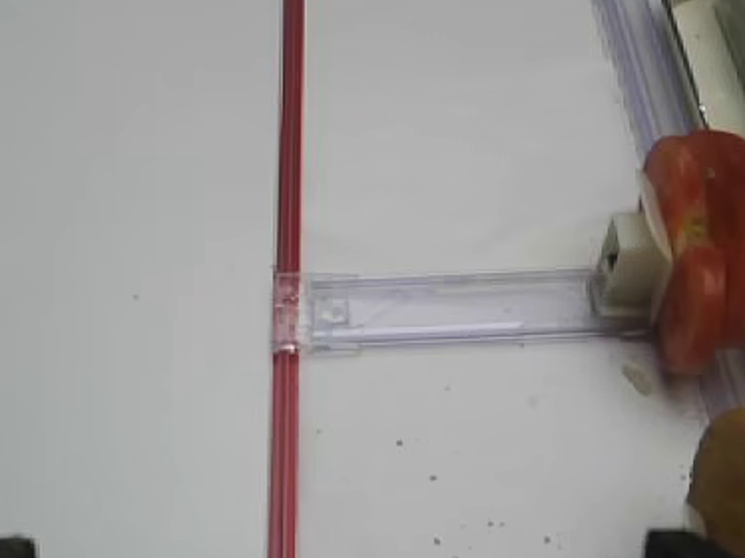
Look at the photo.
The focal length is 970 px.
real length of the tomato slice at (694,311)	4.5cm.
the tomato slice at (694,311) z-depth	34.2cm.
